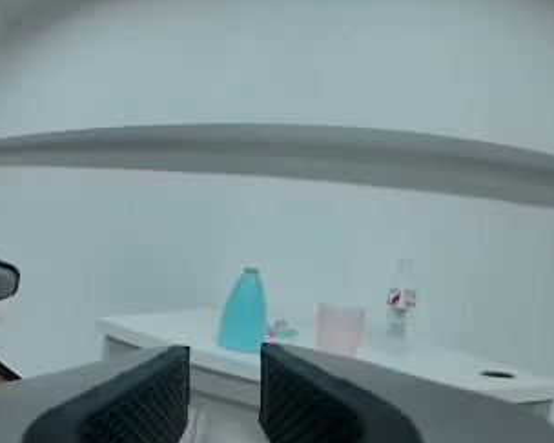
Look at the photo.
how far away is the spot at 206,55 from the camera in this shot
1213 millimetres
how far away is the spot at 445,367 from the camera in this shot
477 millimetres
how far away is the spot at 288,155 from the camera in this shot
1175 millimetres
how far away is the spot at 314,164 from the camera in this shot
1153 millimetres
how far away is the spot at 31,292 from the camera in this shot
1154 millimetres
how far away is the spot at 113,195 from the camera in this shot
1233 millimetres
